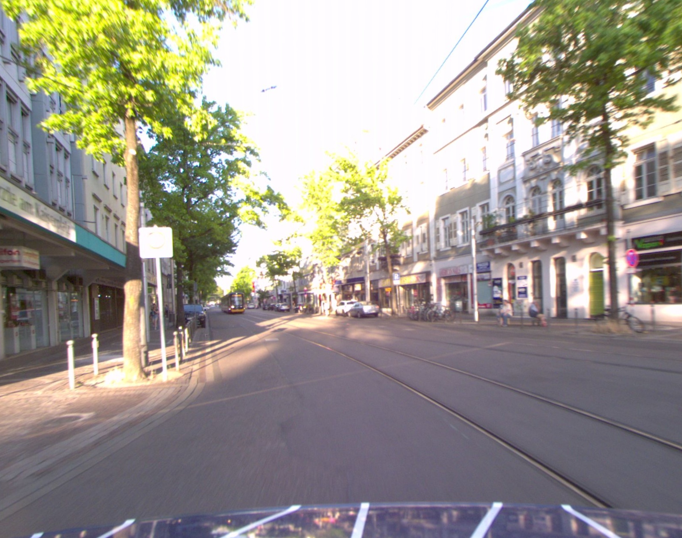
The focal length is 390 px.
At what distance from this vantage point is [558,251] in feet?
66.3

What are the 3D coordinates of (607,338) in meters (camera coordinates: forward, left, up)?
(12.85, -9.34, -2.44)

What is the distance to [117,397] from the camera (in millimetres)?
7456

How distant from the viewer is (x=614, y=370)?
7492 mm

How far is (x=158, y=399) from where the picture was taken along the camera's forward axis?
726cm

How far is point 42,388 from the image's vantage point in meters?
8.38

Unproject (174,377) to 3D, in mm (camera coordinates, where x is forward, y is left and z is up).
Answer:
(9424, 3912, -2619)

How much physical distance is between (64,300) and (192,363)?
41.5 ft

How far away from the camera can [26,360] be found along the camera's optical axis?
1289 cm

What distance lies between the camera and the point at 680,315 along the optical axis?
1454cm

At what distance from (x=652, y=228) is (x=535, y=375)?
1287 centimetres

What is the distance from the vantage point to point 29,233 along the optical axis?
9.47 m

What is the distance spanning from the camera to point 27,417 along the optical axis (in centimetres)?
624

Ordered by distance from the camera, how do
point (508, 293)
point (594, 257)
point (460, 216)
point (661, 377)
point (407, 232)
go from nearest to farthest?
point (661, 377)
point (594, 257)
point (508, 293)
point (460, 216)
point (407, 232)

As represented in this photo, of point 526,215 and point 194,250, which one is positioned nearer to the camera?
point 526,215

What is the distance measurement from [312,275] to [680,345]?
203ft

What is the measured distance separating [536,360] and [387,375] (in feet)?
12.4

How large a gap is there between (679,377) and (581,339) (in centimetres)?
688

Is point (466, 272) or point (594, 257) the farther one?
point (466, 272)

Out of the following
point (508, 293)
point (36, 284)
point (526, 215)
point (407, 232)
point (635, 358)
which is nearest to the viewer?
point (635, 358)

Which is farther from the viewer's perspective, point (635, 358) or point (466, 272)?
point (466, 272)

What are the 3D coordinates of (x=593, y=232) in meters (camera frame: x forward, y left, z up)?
(17.98, -12.03, 1.69)

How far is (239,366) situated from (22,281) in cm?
905
